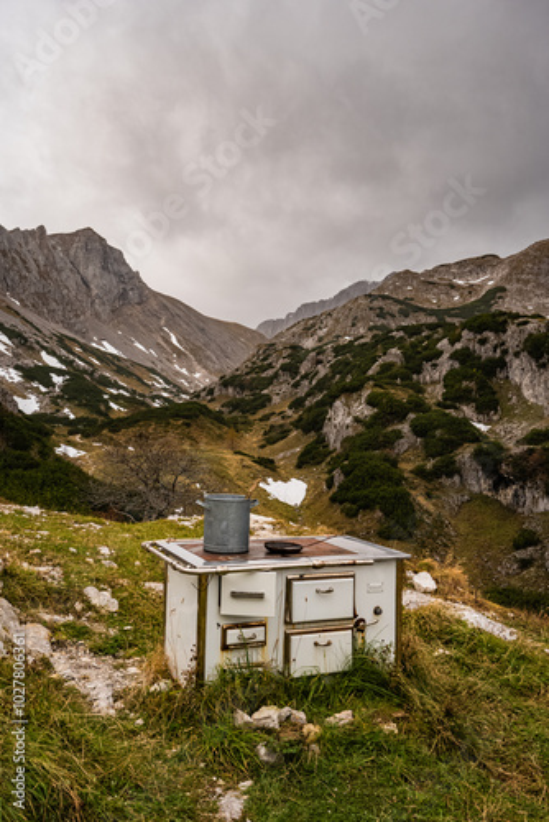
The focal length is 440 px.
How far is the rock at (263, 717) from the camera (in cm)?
402.9
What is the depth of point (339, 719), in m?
4.26
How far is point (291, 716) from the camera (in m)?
4.11
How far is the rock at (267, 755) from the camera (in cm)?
371.5
